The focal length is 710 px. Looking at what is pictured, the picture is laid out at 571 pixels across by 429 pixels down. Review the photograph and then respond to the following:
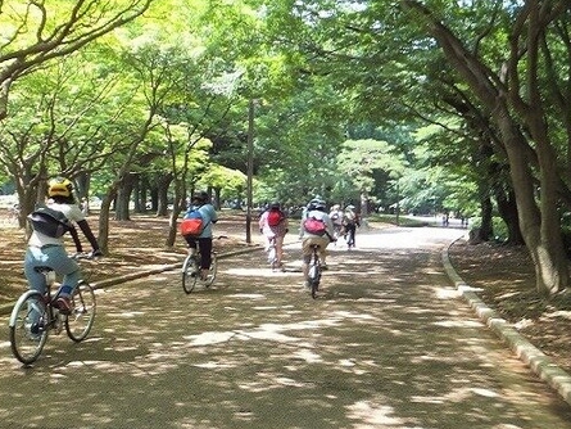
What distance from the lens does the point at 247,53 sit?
16.1 metres

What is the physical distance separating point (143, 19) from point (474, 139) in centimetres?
1098

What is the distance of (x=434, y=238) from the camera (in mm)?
40124

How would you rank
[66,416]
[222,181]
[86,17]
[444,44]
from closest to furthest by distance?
[66,416] → [444,44] → [86,17] → [222,181]

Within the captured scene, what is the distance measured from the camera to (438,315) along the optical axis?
1104 centimetres

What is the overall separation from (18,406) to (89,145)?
25.0 meters

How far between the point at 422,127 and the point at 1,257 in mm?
17949

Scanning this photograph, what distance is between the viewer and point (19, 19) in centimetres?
1375

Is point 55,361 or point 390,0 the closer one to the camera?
point 55,361

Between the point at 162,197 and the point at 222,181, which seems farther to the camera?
the point at 162,197

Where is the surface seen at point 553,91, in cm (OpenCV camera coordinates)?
(505, -231, 1334)

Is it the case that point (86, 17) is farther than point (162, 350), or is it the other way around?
point (86, 17)

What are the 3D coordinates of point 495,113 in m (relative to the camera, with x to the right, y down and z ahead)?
(3.52, -1.68, 11.85)

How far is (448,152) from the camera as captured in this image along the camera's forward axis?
82.4 feet

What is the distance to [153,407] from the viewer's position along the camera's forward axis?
5.57 metres

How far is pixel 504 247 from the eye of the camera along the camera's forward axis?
2751 cm

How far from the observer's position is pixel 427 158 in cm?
2809

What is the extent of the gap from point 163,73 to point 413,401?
48.4 feet

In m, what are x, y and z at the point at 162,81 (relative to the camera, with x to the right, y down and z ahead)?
(-3.37, -3.64, 19.50)

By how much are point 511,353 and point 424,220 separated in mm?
69605

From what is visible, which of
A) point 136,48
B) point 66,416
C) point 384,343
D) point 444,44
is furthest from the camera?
point 136,48

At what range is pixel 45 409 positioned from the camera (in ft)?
17.9

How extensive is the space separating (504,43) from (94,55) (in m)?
10.3
